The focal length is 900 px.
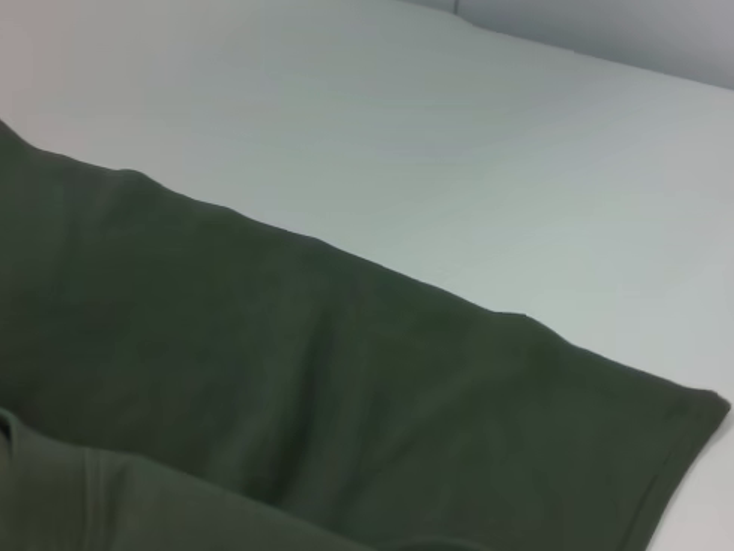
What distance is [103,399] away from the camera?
0.437m

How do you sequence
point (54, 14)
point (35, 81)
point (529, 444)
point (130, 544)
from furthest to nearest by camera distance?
point (54, 14), point (35, 81), point (529, 444), point (130, 544)

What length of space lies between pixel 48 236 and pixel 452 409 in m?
0.273

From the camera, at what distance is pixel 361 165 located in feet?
2.180

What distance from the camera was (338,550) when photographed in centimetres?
35.0

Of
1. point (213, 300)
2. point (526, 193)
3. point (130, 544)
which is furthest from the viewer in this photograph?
point (526, 193)

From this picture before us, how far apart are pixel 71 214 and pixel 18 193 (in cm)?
4.4

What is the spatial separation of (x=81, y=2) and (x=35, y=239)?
0.464 meters

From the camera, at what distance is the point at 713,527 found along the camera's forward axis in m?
0.390

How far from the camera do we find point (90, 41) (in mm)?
840

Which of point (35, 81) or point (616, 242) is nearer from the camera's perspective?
point (616, 242)

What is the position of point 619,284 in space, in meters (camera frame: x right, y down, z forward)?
(0.153, 0.005, 0.546)

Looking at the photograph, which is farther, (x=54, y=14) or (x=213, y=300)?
(x=54, y=14)

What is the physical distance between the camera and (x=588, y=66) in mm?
857

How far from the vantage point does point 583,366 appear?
0.475 m

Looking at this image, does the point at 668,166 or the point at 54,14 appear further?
the point at 54,14

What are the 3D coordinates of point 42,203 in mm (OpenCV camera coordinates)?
(-206, -46, 584)

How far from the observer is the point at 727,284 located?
551 mm

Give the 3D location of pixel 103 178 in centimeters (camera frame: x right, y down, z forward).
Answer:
(-17.7, -6.6, 61.9)

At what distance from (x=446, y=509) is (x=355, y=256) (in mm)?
204

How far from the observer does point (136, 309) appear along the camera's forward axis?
0.498 metres

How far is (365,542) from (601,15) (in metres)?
0.643

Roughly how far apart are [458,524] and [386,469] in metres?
0.042
